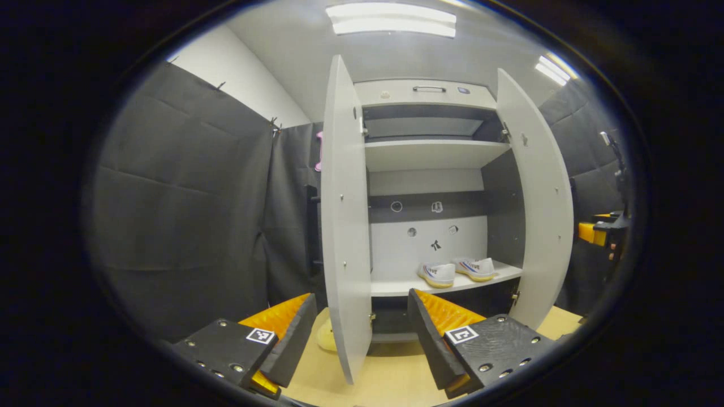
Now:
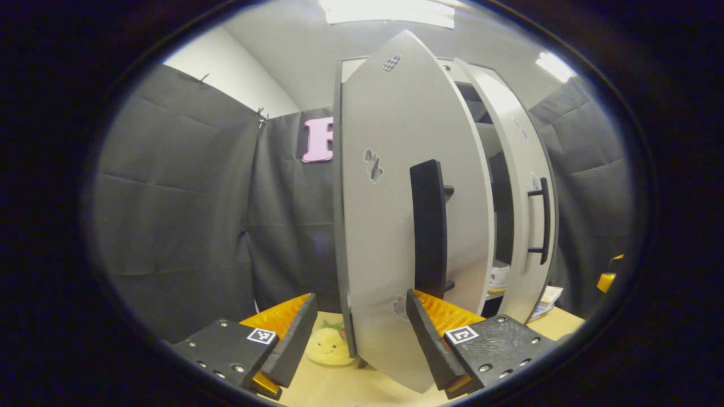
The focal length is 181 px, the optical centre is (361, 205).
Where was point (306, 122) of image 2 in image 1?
[318, 134]
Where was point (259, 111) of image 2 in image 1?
[272, 120]
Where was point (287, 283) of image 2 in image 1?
[298, 280]
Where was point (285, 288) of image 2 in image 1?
[296, 285]
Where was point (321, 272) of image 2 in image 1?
hidden
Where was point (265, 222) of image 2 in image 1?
[280, 224]
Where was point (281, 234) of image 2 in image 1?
[295, 235]
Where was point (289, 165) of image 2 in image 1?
[303, 173]
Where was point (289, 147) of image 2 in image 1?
[303, 157]
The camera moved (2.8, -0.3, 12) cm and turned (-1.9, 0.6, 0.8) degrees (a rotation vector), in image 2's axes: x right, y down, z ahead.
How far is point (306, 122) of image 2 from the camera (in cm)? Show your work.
In image 1: (318, 134)
Lens distortion: too large to triangulate
Depth ~ 98.2 cm
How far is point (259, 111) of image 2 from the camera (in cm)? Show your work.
In image 1: (272, 120)
Lens distortion: too large to triangulate
Depth ~ 100.8 cm
